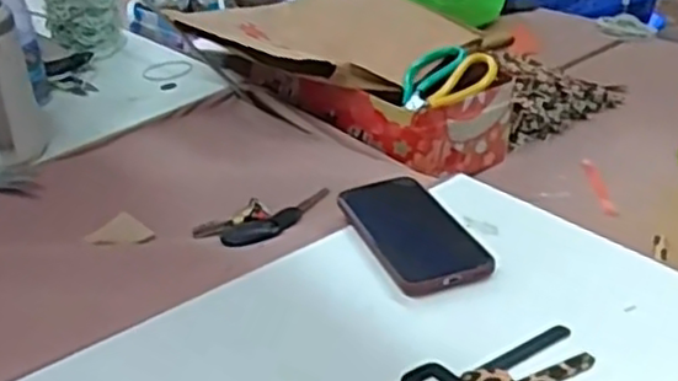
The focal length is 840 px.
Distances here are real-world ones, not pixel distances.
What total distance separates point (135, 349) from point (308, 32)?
54.9 cm

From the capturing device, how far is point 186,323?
620mm

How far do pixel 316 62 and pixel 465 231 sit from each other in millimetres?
263

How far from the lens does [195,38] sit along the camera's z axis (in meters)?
1.038

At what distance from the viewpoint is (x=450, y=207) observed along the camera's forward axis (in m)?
0.732

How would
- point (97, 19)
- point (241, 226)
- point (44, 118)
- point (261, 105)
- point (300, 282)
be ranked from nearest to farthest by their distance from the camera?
point (300, 282), point (241, 226), point (44, 118), point (261, 105), point (97, 19)

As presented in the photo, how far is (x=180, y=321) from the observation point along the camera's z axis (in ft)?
2.038

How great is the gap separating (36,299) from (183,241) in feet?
0.475

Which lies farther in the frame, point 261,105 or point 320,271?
point 261,105

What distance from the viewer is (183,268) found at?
2.354ft

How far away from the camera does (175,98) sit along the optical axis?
98.4cm

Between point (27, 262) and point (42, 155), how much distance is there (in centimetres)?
14.5

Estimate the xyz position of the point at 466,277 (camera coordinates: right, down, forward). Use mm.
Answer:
(95, 65, 641)

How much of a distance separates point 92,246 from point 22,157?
148 mm

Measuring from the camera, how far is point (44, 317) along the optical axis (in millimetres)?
748

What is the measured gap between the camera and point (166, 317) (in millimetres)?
626

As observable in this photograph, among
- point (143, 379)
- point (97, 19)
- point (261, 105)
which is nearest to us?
point (143, 379)

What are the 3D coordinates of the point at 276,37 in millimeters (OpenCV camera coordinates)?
(-77, -187, 1015)

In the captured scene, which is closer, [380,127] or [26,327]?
[26,327]

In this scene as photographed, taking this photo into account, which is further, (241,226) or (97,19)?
(97,19)

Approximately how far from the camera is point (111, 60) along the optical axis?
42.86 inches

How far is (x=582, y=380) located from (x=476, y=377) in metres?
0.065

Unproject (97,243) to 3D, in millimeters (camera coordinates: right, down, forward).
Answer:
(-226, 50, 769)
